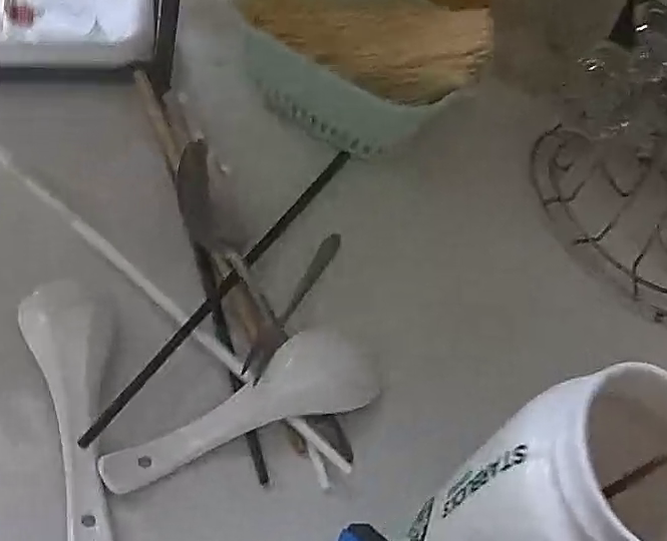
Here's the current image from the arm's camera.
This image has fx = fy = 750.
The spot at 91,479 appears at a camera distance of twenty-eight centimetres.
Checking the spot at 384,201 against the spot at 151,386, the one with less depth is the spot at 151,386.
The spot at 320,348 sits thirty-four centimetres from the camera.
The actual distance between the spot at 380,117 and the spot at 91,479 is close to twenty-four centimetres.
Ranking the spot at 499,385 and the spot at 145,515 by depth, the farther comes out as the spot at 499,385.
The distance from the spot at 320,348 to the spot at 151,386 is eight centimetres.
